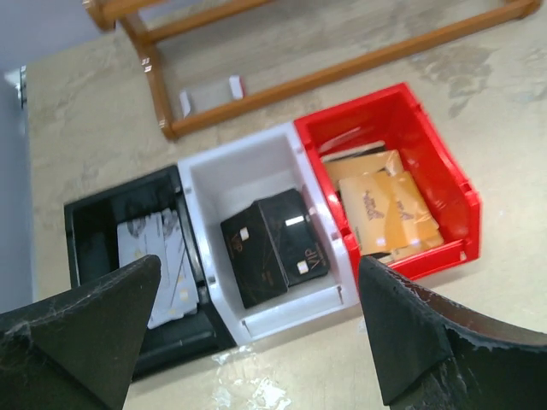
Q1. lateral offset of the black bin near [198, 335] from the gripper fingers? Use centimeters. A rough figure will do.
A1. Left 6 cm

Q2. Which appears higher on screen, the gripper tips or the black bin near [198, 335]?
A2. The gripper tips

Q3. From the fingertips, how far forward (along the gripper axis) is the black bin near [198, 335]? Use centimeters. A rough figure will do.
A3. 4 cm

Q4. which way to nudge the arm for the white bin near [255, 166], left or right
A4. Left

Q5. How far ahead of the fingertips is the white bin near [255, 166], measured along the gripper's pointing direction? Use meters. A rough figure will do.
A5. 0.20 m

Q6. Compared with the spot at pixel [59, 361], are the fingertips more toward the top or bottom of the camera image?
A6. Top

